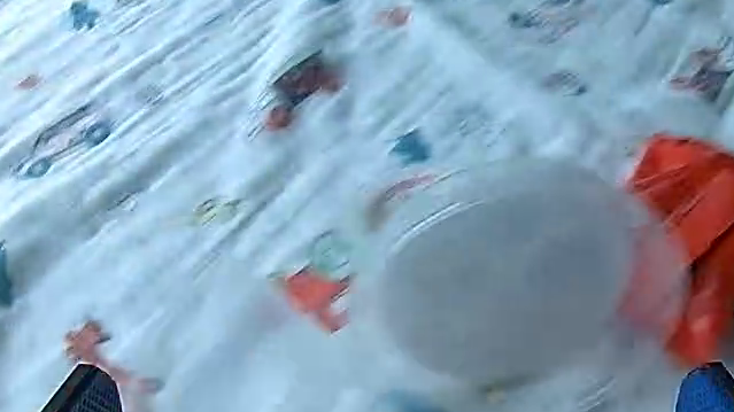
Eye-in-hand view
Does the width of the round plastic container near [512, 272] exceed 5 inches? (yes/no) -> No.
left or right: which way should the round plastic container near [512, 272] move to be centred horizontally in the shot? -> Left.
